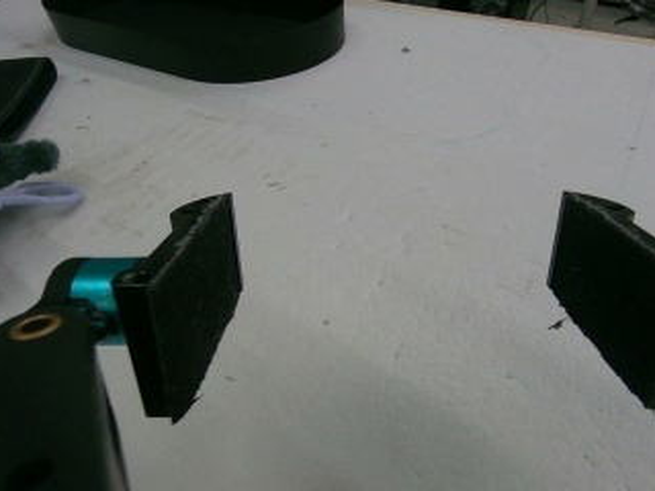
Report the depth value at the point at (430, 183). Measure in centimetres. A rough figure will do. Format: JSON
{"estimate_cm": 22}
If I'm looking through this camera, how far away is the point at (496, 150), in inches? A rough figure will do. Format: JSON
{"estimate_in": 9}
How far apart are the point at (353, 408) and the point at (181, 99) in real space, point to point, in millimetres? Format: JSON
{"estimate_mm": 254}
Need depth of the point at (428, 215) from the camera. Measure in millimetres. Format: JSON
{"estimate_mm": 200}
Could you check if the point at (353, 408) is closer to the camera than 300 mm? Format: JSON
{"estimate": true}
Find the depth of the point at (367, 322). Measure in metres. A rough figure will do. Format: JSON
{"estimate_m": 0.16}
